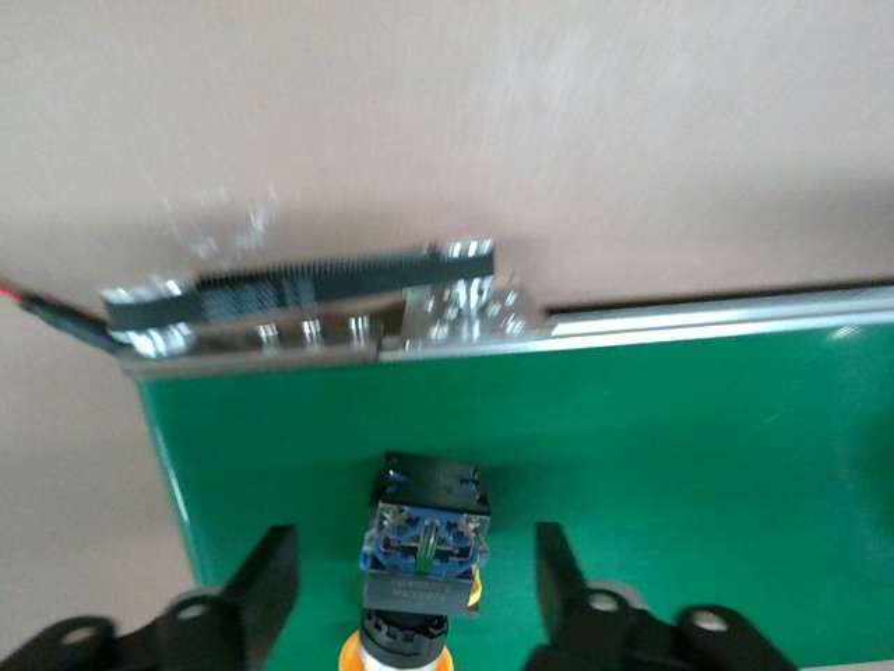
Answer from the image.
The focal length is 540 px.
Please report the distance between the fingertips and the yellow-capped button at (425, 541). (in cm) Just the number.
Answer:
0.4
